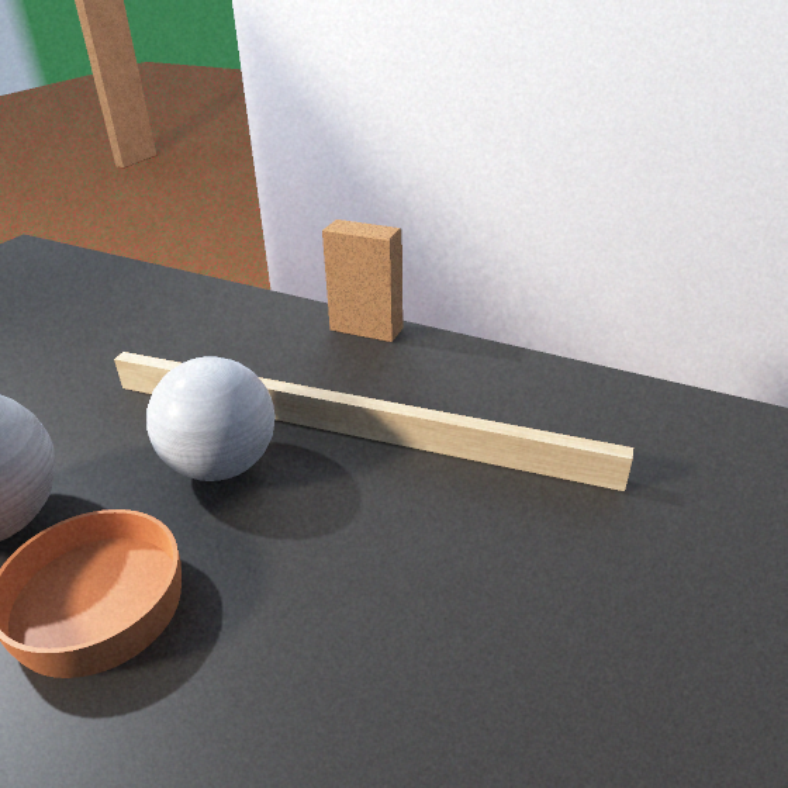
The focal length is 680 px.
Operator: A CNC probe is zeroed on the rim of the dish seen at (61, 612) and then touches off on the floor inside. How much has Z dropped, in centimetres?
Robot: 1.4
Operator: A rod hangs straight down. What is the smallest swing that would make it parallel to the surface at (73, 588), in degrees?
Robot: 90
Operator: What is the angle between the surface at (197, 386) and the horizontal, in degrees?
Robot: 23
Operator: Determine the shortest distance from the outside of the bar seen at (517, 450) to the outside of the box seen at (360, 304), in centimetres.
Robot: 8.5
